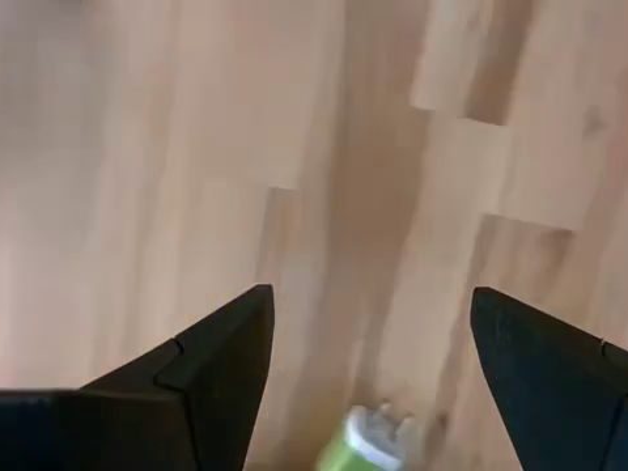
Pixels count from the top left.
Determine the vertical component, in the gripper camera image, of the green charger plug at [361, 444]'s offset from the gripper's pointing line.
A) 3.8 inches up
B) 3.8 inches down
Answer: B
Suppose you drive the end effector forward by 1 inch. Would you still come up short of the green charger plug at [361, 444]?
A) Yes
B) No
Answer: A
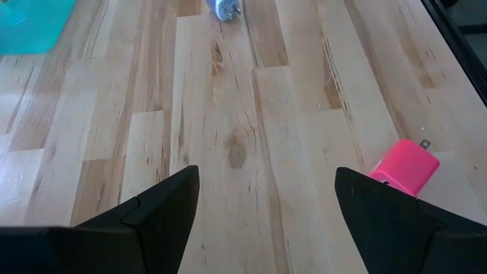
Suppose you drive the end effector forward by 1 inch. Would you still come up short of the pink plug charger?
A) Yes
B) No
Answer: A
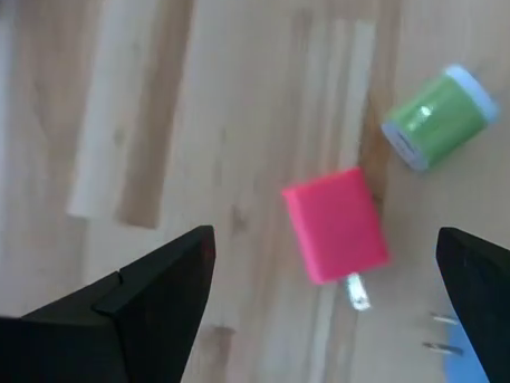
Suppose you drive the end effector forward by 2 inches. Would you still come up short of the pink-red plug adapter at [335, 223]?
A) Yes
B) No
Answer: B
